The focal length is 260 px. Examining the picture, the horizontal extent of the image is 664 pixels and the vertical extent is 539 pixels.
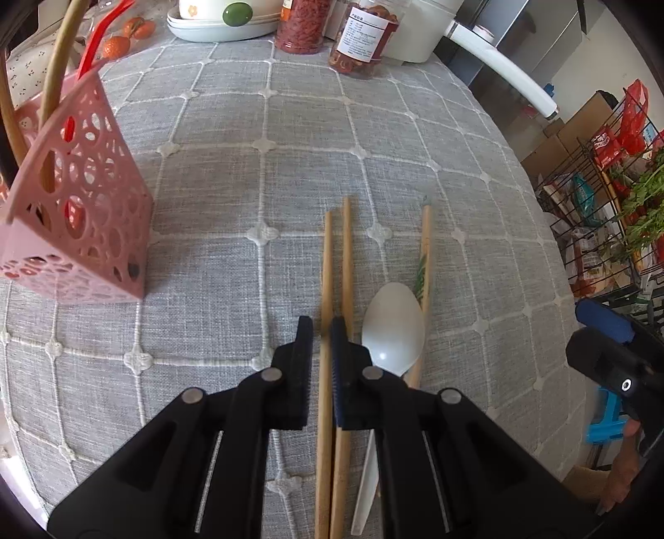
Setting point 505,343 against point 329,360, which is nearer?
point 329,360

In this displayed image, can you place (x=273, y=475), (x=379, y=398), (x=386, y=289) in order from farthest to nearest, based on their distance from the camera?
(x=386, y=289) → (x=273, y=475) → (x=379, y=398)

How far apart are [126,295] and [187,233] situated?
0.051 m

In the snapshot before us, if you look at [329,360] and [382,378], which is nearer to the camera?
[382,378]

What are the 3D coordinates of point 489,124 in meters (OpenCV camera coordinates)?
(0.246, -0.198, 0.272)

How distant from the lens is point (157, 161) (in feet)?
0.464

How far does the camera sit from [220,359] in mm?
114

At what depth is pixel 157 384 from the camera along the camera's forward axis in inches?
3.92

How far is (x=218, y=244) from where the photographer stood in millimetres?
134

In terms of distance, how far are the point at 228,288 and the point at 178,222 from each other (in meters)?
0.052

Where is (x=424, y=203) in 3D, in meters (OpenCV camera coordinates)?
(0.080, -0.044, 0.181)

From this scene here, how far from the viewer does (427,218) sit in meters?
0.172

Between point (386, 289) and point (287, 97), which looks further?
point (287, 97)

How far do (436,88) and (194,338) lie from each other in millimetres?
389

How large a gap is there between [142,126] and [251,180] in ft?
0.383

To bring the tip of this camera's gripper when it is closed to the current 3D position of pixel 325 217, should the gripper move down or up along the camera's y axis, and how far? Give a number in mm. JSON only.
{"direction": "up", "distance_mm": 61}

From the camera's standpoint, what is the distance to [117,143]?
0.079 meters

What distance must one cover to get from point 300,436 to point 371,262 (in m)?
0.107

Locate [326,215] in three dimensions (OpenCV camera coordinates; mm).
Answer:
(3, -27, 154)

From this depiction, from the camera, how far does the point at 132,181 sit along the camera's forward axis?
10.2 cm

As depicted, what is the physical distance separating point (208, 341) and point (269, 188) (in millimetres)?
97

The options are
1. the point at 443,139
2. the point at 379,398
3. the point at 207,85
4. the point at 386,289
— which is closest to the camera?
the point at 379,398

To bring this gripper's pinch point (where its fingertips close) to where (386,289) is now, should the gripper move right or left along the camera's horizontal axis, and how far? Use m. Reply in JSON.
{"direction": "right", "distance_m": 0.038}

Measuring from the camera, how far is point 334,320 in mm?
114

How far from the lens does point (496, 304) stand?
0.163 meters

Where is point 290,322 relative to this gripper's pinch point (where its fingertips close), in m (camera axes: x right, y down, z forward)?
(-0.015, -0.003, -0.001)

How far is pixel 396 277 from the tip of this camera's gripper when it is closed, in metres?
0.057
